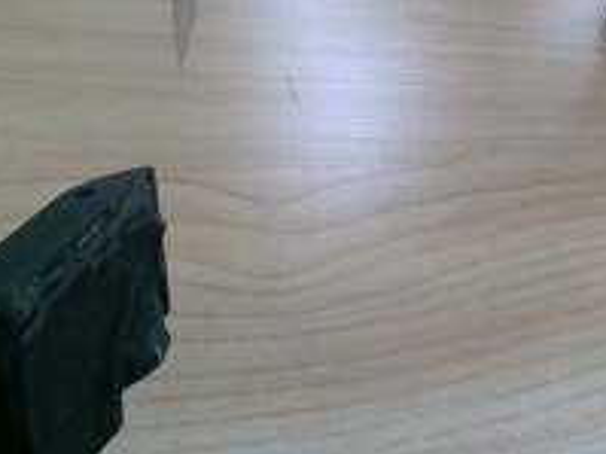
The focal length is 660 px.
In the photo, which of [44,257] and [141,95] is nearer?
[44,257]

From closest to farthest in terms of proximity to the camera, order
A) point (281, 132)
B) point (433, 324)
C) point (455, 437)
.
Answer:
point (455, 437)
point (433, 324)
point (281, 132)

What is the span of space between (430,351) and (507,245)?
0.045 metres

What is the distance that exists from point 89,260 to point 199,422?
0.068m

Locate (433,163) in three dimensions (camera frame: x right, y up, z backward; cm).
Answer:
(4.1, 2.0, -20.1)

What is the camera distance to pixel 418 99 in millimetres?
224

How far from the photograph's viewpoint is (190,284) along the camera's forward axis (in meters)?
0.159

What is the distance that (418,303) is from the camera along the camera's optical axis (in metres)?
0.161

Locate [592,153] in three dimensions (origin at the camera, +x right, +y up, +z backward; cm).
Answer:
(9.8, 2.5, -21.3)

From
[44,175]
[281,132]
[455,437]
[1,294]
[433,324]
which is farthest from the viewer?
[281,132]

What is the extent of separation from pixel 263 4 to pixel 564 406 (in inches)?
7.39

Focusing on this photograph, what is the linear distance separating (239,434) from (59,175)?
88 millimetres

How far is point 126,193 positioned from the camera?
88mm

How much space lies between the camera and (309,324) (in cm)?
15.4

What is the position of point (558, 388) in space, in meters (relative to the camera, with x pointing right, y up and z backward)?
(0.058, -0.037, -0.147)

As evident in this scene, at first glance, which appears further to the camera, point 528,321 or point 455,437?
point 528,321

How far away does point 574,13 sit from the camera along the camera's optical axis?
0.961 feet

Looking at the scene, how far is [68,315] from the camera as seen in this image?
7.3 centimetres

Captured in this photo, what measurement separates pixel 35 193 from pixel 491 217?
12.1 cm

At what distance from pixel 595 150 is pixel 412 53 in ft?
0.255

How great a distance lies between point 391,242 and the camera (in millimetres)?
175

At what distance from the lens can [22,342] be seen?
66 mm
